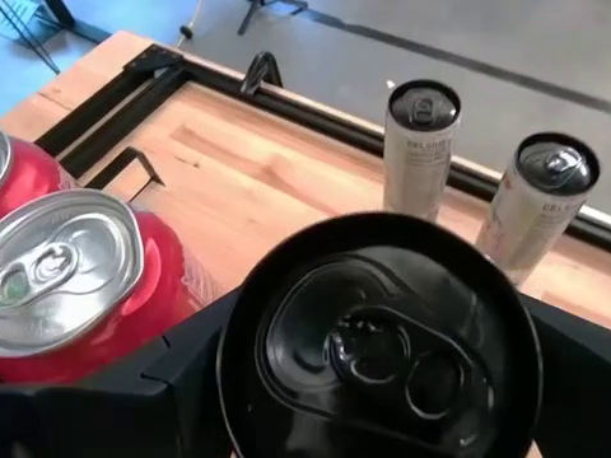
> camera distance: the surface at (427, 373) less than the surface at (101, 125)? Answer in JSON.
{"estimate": true}
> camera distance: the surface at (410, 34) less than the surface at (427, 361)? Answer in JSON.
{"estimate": false}
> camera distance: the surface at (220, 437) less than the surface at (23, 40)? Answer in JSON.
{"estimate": true}
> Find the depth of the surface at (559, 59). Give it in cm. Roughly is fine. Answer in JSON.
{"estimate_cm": 173}
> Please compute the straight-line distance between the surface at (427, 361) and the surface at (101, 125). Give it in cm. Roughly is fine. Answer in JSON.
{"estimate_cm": 59}
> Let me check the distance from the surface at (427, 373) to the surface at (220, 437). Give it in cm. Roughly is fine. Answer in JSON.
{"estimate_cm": 4}
